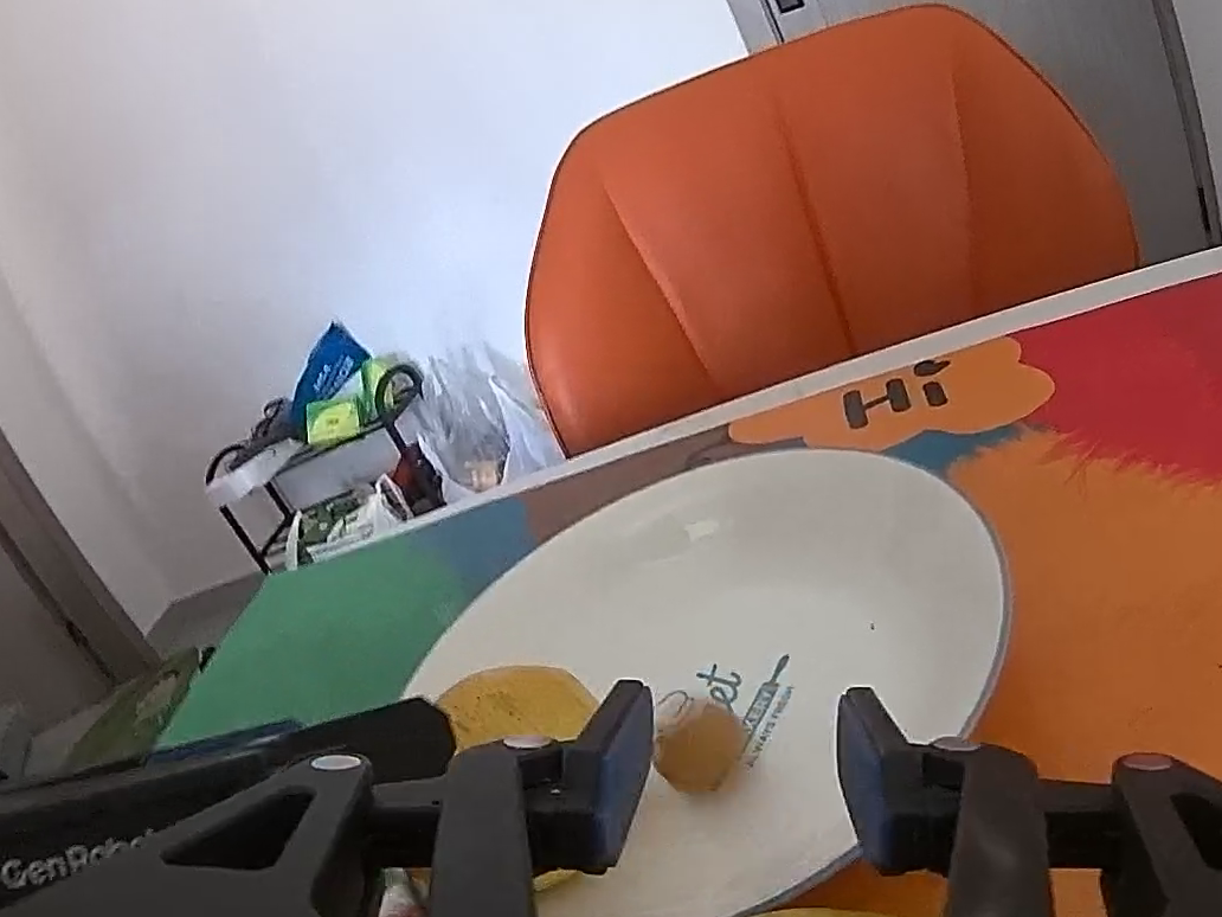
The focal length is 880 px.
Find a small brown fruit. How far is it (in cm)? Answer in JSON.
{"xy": [699, 761], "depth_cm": 24.6}
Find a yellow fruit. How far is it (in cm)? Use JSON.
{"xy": [515, 701], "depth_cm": 22.2}
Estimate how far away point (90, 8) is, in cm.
150.1
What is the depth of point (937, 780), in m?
0.10
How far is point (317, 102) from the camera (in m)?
1.67
